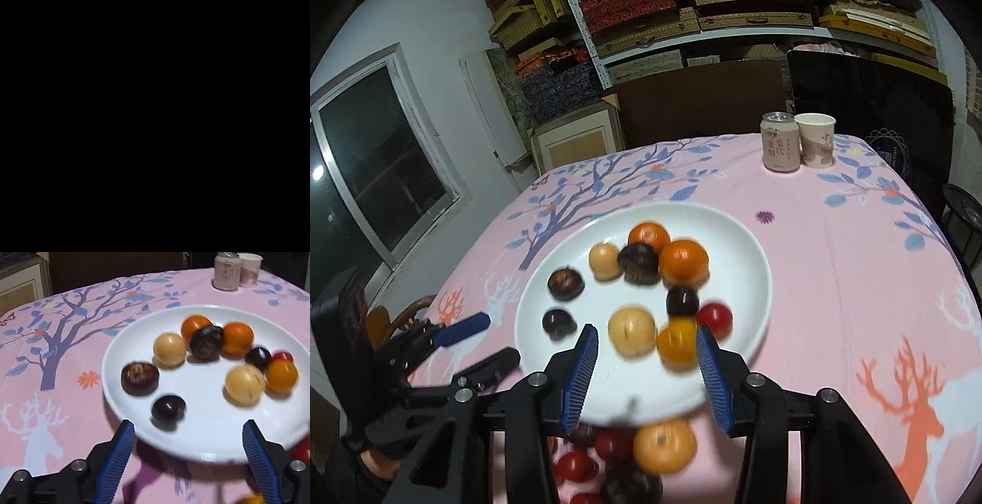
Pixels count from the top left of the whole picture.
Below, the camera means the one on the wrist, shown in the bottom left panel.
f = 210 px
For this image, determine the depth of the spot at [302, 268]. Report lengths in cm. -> 119.1 centimeters from the camera.
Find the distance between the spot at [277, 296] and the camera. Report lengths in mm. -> Its depth is about 427 millimeters.
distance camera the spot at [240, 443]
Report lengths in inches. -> I'd estimate 6.9 inches.
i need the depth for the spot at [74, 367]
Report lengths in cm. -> 28.6 centimeters.
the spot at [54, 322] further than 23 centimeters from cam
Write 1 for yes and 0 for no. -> 1
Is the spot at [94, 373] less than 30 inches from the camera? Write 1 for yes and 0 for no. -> 1
